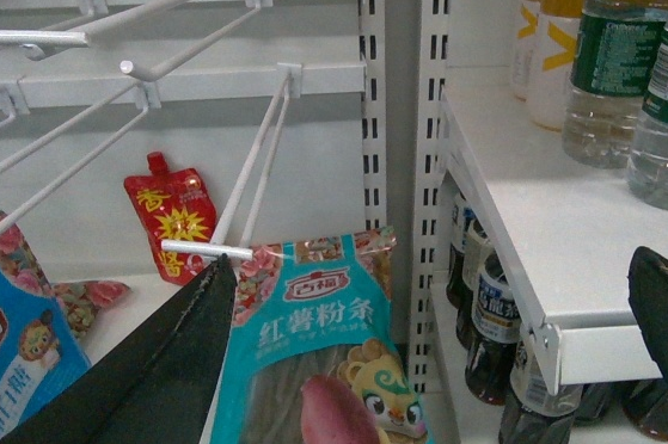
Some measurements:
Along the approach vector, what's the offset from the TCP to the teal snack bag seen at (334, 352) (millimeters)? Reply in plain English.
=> Along where the gripper points, the separation between its tips and the teal snack bag seen at (334, 352) is 231 millimeters.
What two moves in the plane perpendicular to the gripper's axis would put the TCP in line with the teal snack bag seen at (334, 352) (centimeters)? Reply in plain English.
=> The sideways and vertical offset from the gripper's axis to the teal snack bag seen at (334, 352) is 6.0 centimeters left and 31.0 centimeters down.
